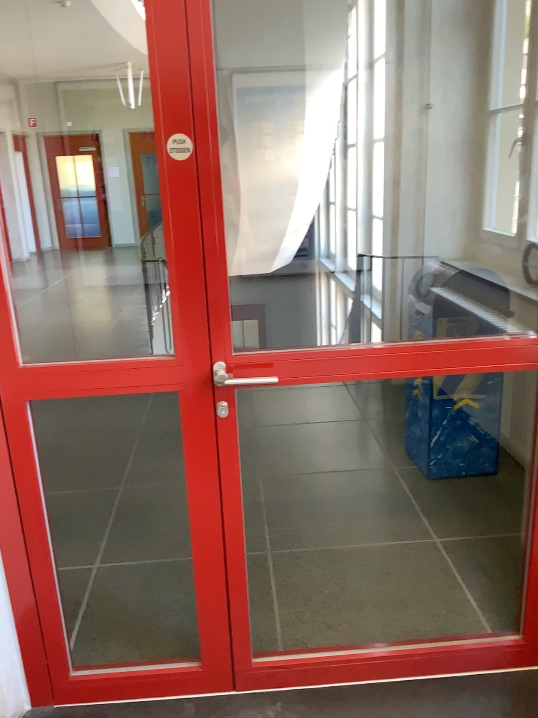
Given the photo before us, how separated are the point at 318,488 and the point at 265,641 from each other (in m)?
1.11

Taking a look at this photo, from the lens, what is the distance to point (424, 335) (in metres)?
3.18

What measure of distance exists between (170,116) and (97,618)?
1.79m

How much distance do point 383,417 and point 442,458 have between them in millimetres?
838

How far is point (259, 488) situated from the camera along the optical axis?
10.6ft

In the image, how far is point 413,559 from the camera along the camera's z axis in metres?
2.59

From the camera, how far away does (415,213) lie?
4665mm

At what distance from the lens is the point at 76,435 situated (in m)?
3.91

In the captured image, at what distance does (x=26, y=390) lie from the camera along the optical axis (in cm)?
165

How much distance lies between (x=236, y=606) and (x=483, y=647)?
0.80 meters

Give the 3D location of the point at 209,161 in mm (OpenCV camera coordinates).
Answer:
(-144, -479, 1510)

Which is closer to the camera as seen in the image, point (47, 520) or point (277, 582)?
point (277, 582)

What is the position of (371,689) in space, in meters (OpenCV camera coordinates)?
(0.31, 1.01, 1.94)

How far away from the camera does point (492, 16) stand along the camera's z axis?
336 centimetres

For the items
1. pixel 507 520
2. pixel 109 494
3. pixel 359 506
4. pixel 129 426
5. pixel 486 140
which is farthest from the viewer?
pixel 129 426

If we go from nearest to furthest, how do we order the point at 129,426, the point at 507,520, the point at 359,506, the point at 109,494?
the point at 507,520, the point at 359,506, the point at 109,494, the point at 129,426

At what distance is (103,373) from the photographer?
5.45 feet

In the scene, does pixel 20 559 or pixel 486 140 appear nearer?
pixel 20 559

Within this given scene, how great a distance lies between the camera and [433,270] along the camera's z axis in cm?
313

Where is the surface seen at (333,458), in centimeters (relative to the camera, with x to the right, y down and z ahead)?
(36, 56, 351)

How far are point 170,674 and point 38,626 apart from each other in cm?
43

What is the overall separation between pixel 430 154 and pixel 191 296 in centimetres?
350
